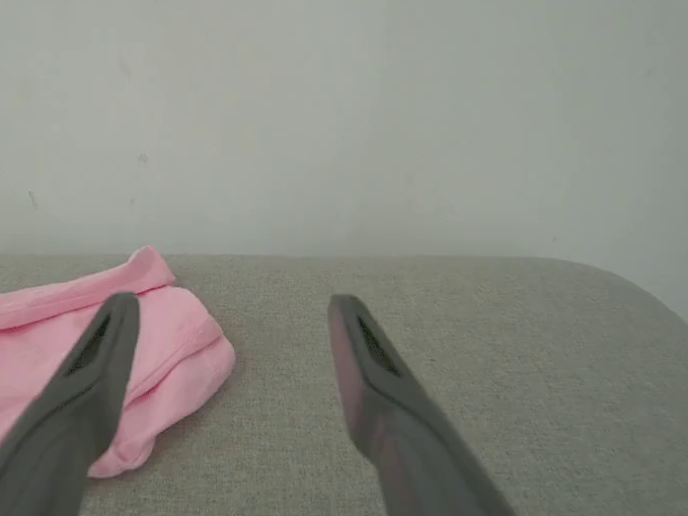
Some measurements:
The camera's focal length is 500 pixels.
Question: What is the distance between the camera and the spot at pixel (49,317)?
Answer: Roughly 27.6 centimeters

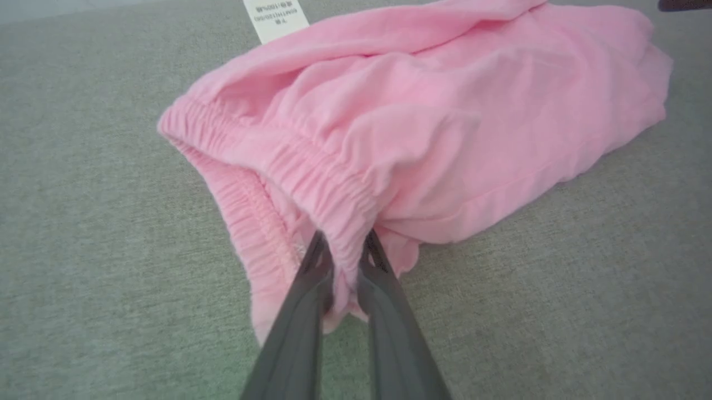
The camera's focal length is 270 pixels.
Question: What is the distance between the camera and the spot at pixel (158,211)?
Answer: Roughly 12.3 centimeters

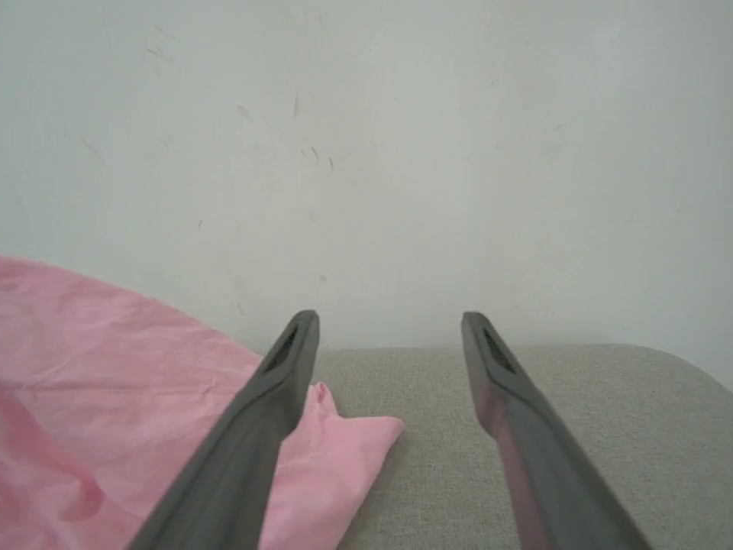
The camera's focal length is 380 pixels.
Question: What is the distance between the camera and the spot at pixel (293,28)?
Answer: Roughly 40.4 centimeters

